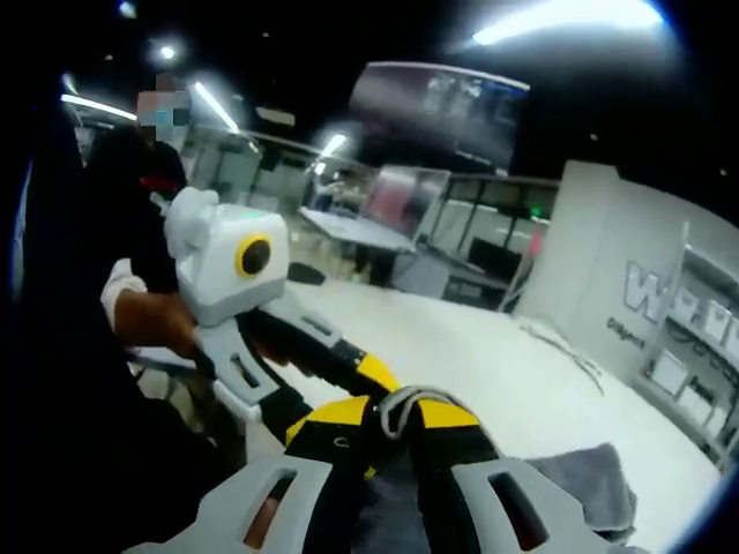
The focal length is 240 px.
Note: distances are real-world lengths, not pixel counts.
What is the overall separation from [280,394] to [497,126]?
78.8 centimetres

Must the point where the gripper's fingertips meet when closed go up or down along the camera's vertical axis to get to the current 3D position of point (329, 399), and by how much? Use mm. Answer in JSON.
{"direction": "down", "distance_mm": 67}

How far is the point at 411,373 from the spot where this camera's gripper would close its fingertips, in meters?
0.23

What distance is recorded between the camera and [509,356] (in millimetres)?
538

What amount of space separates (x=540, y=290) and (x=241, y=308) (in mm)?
3148

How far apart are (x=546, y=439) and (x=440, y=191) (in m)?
0.63

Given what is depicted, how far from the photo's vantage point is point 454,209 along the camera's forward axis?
4.81 metres

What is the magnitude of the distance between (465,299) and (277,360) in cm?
269.4

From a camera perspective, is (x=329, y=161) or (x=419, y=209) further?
(x=329, y=161)

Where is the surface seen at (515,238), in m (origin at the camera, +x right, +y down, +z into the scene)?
(2.255, -0.839, 3.682)

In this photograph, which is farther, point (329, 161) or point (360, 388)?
point (329, 161)

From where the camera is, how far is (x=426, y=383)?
0.33 m

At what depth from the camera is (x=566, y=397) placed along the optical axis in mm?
394

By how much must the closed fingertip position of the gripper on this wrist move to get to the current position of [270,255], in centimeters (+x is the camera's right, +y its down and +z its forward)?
(-8.6, -7.7, 2.2)

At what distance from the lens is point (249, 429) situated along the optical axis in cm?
16.4

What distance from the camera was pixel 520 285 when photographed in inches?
110.00

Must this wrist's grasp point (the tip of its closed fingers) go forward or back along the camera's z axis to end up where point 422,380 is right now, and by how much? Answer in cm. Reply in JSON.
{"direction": "forward", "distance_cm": 21.0}

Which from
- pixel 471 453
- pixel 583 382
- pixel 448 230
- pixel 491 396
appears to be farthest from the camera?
pixel 448 230

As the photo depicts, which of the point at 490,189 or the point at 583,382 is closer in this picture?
the point at 583,382

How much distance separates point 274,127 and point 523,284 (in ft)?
17.43

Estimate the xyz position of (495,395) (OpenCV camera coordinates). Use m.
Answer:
(0.189, 0.181, 0.351)

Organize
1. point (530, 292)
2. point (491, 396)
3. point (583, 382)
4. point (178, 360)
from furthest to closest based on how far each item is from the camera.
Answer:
point (530, 292) → point (583, 382) → point (491, 396) → point (178, 360)

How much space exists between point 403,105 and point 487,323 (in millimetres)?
772

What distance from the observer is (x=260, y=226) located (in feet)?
0.44

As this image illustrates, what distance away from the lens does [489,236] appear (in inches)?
162.28

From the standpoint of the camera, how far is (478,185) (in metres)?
4.33

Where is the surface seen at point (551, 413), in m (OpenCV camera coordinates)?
(0.308, 0.231, 0.325)
